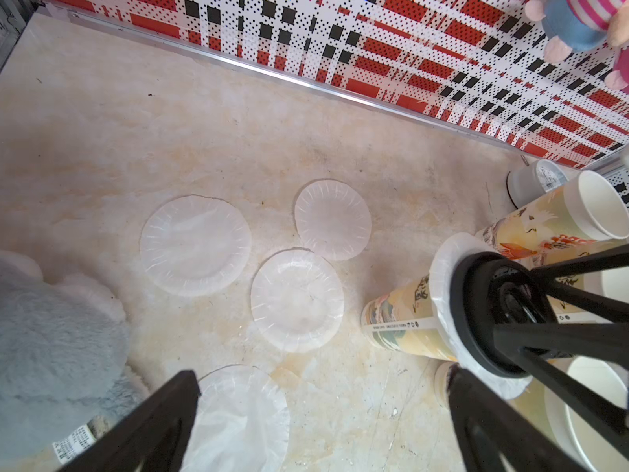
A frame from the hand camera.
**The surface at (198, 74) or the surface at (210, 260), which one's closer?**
Pretty sure it's the surface at (210, 260).

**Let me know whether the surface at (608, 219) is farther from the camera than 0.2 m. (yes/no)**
Yes.

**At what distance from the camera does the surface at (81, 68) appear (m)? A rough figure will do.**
It's roughly 0.35 m from the lens.

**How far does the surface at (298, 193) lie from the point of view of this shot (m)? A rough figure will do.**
It's 0.39 m away.

